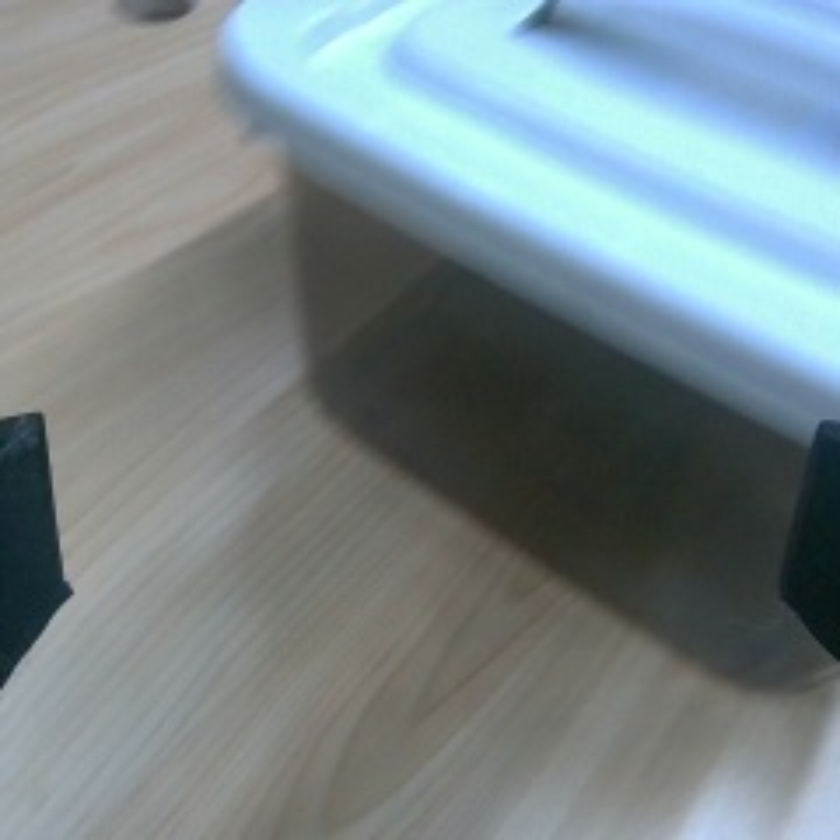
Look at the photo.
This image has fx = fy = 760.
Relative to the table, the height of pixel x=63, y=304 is zero centimetres.
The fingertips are thirteen centimetres off the table.
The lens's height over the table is twenty-three centimetres.
